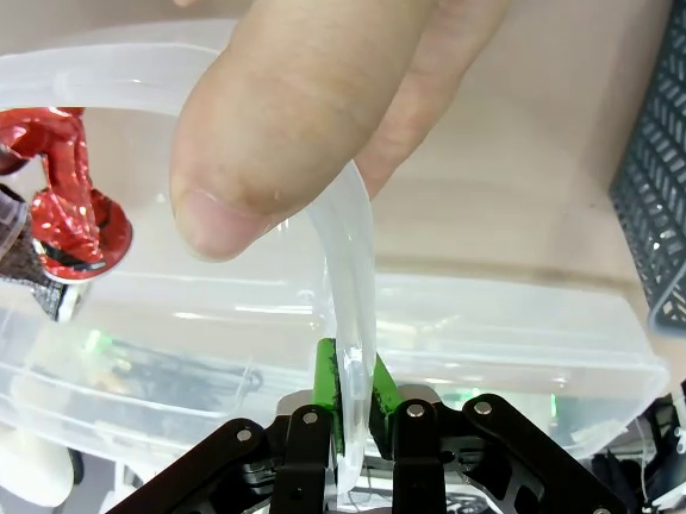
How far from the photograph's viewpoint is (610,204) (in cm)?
30.7

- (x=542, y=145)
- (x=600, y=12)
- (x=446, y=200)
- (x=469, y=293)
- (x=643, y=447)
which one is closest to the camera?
(x=600, y=12)

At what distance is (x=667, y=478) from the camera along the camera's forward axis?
1231 millimetres

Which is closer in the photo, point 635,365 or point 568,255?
point 635,365

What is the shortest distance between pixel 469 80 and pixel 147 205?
26.8 centimetres

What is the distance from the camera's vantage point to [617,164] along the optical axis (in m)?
0.28

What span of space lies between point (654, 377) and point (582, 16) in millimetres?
291

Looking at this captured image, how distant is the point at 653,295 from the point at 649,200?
0.218 ft

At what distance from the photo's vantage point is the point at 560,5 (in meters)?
0.21

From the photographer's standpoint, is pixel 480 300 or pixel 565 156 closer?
pixel 565 156

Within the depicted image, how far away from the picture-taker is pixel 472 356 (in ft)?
1.01

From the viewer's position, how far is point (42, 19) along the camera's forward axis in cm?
24.7

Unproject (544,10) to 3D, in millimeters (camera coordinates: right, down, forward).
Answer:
(126, -155, 219)

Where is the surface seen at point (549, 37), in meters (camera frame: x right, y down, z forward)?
(0.132, -0.141, 0.230)

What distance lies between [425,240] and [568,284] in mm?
149

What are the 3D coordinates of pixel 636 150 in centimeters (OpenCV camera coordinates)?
(21.2, -7.9, 25.6)

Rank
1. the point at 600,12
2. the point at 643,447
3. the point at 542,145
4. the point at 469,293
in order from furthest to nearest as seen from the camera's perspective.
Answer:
the point at 643,447, the point at 469,293, the point at 542,145, the point at 600,12

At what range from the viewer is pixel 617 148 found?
273 millimetres

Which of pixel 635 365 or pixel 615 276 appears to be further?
pixel 615 276

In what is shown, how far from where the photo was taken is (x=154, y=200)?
0.33m

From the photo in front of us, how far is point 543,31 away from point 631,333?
0.26 meters

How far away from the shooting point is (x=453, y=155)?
0.30m

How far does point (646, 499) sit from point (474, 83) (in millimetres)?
1991
